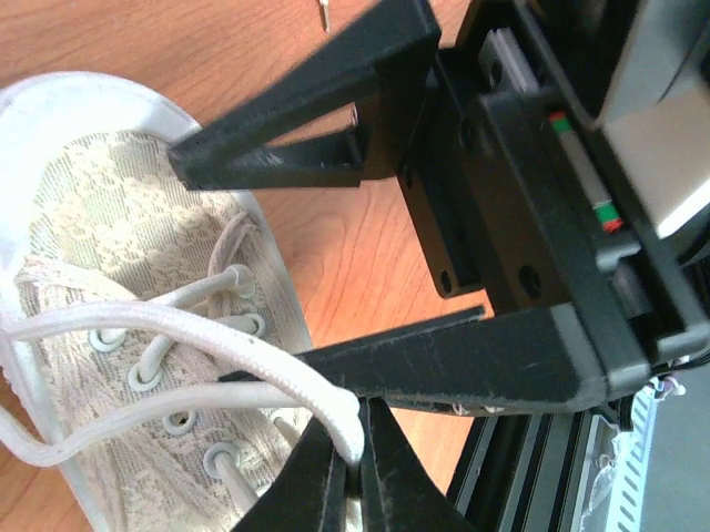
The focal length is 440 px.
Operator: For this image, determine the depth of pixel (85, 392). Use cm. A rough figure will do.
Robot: about 11 centimetres
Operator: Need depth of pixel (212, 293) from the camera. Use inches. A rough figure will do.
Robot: about 5 inches
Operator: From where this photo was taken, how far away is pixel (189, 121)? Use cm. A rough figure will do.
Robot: about 15 centimetres
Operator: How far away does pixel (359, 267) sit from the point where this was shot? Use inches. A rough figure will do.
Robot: about 9 inches
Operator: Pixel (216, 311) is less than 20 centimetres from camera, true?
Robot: yes
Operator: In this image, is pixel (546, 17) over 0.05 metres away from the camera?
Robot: yes
